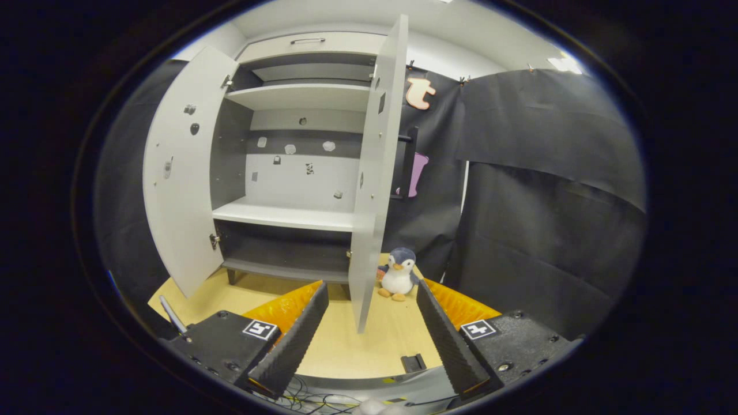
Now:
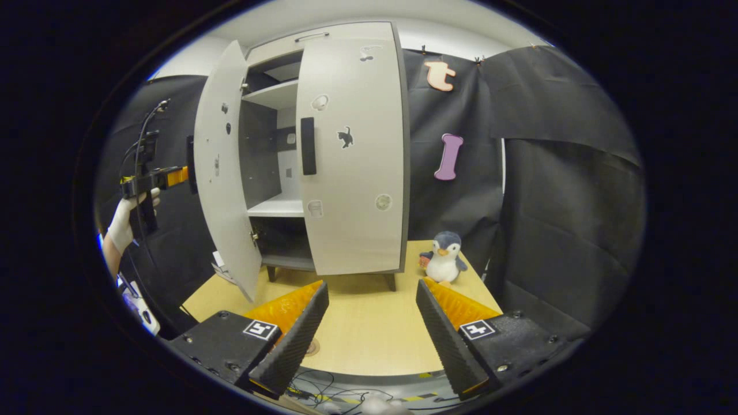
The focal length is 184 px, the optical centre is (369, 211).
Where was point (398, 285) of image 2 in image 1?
[352, 294]
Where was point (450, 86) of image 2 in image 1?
[426, 105]
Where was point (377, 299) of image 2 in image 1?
[336, 307]
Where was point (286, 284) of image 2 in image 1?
[244, 288]
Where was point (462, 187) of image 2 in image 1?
[422, 205]
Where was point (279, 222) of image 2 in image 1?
[242, 225]
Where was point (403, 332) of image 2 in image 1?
[360, 341]
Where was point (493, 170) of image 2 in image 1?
[454, 191]
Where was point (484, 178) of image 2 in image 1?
[444, 197]
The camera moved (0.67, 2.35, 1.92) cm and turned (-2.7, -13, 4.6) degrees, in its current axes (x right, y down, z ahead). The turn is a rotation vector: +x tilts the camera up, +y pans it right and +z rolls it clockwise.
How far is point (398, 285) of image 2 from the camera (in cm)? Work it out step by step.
Same point in image 1: (352, 294)
Lens distortion: too large to triangulate
Estimated depth ≈ 64.2 cm
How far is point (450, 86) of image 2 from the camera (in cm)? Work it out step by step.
Same point in image 1: (426, 105)
Lens distortion: too large to triangulate
Estimated depth ≈ 72.4 cm
